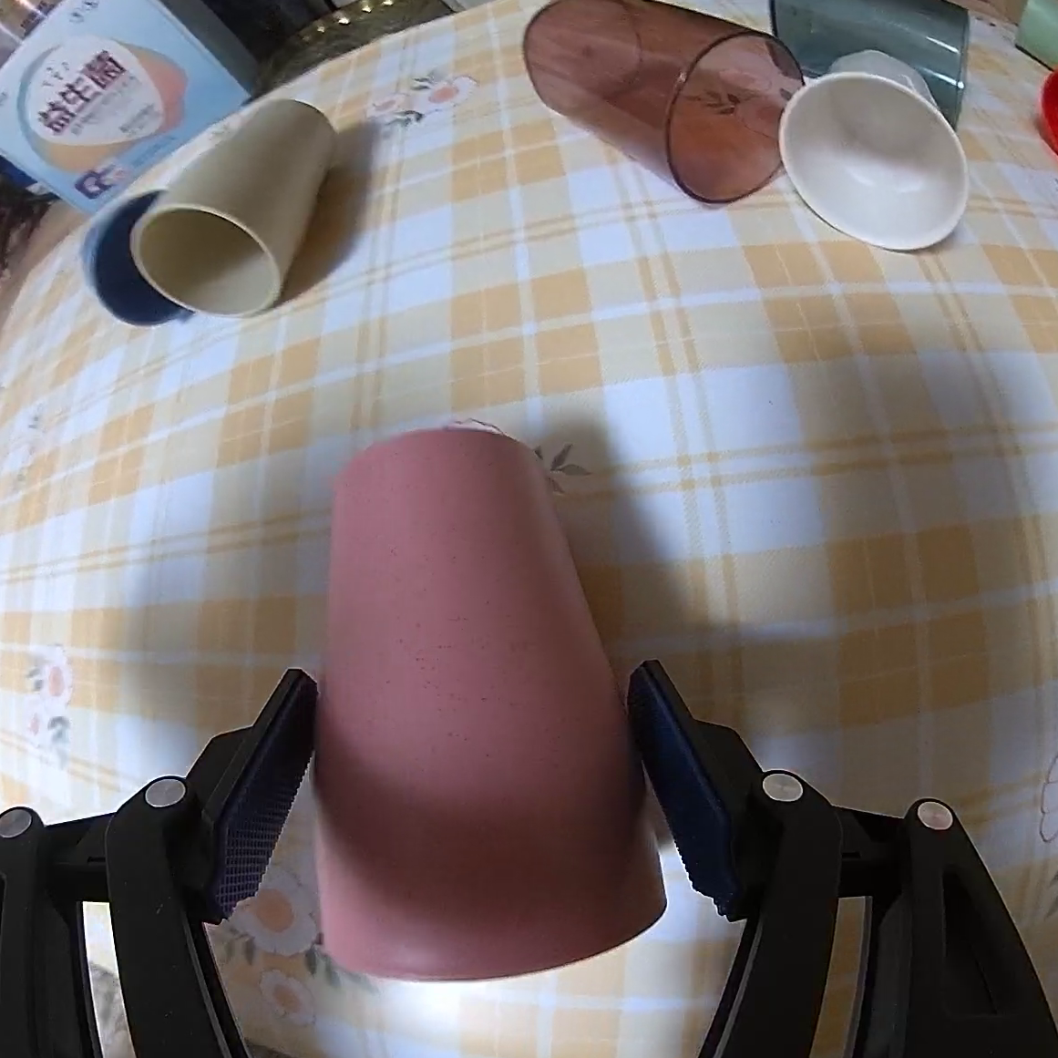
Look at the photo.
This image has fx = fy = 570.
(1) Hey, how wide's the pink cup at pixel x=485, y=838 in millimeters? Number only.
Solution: 56
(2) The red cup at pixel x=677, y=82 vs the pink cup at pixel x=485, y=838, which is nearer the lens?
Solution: pink cup
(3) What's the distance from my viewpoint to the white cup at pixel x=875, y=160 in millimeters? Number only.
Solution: 122
